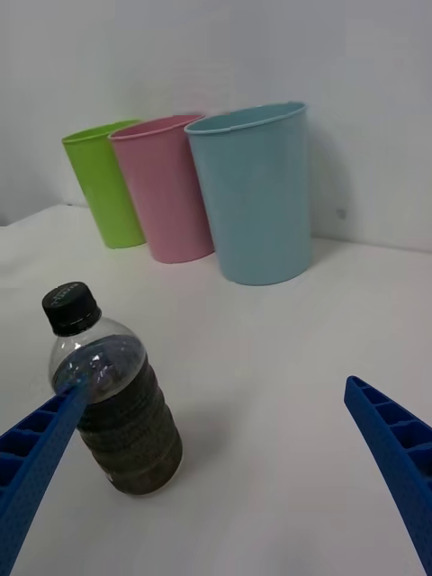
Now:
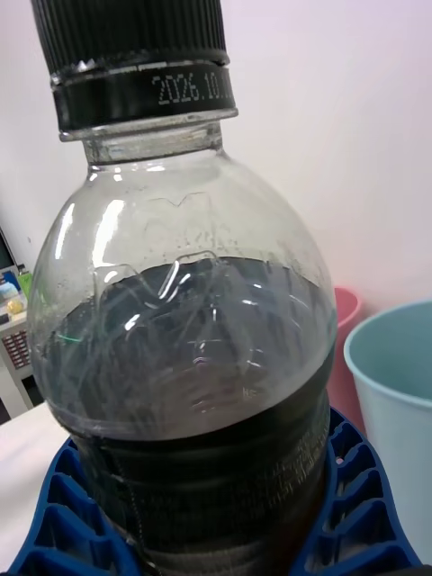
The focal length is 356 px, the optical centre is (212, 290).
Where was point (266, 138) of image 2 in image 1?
out of view
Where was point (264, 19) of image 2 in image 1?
out of view
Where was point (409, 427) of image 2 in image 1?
[210, 151]
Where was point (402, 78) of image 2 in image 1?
out of view
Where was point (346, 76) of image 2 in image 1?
out of view
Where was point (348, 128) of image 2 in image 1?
out of view
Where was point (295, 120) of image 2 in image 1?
out of view
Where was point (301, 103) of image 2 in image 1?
out of view
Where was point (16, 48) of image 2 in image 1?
out of view
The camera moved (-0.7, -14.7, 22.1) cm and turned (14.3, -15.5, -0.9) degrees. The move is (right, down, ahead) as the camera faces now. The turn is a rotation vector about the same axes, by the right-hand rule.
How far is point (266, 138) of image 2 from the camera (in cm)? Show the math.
In image 1: out of view, so can't triangulate
Depth by eye ≈ 44.0 cm
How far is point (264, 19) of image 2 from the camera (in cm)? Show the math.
In image 1: out of view, so can't triangulate
Depth by eye ≈ 38.1 cm
